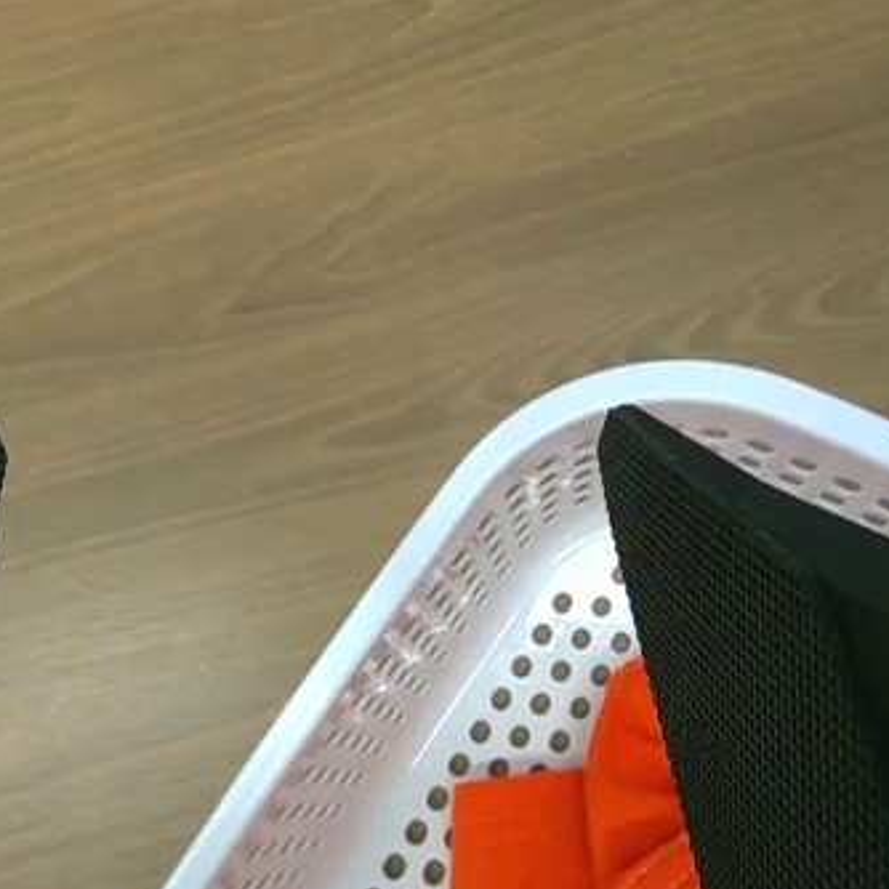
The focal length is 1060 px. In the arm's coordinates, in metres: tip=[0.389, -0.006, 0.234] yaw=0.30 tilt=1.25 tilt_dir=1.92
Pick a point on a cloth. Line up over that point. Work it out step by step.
Cloth: at (554, 850)
Spot straight below the gripper: (402, 559)
Error right in the image ≈ 0.034 m
Error up in the image ≈ -0.074 m
Image right, in the arm's axes = (cos(yaw), sin(yaw)) = (cos(0.30), sin(0.30)) = (0.955, 0.296)
Image up, in the arm's axes = (-sin(yaw), cos(yaw)) = (-0.296, 0.955)
Move = error right × image right + error up × image up = 0.034 × (0.955, 0.296) + (-0.074) × (-0.296, 0.955) = (0.054, -0.061) m
New position = tip + move = (0.389, -0.006) + (0.054, -0.061) = (0.443, -0.067) m
Distance to move = √(0.054² + (-0.061)²) = 0.081 m
Lined up already (within 0.02 m)? 0.081 ≥ 0.02, so no
